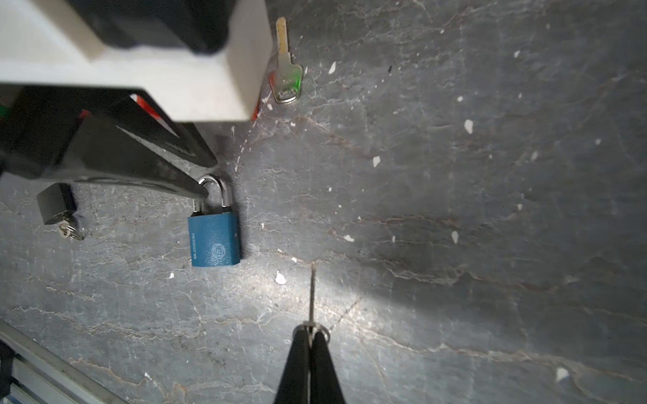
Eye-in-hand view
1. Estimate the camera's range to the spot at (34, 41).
around 4.7 cm
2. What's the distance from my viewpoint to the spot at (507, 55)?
around 13.1 cm
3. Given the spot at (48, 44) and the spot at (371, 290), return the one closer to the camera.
the spot at (48, 44)
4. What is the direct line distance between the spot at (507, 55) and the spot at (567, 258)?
around 10.1 cm
